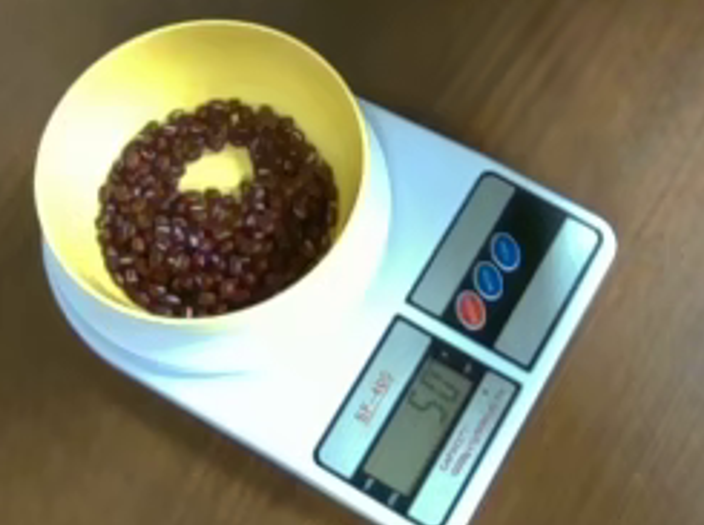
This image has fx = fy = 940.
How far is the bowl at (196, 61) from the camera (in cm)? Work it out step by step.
Physical size ≈ 12.5 cm
Edges: (151, 31), (263, 345)
Size in pixels = sqrt((263 - 151)^2 + (345 - 31)^2) = 333 px
Distance = focal length * physical size / size in pixels = 940 * 12.5 / 333 = 35.3 cm
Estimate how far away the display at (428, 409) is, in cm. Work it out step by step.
Physical size ≈ 5.3 cm
Edges: (385, 484), (453, 368)
Size in pixels = sqrt((453 - 385)^2 + (484 - 368)^2) = 134 px
Distance = focal length * physical size / size in pixels = 940 * 5.3 / 134 = 37.2 cm
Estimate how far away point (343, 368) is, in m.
0.363
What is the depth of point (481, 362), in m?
0.363
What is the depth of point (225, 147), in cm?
37.5
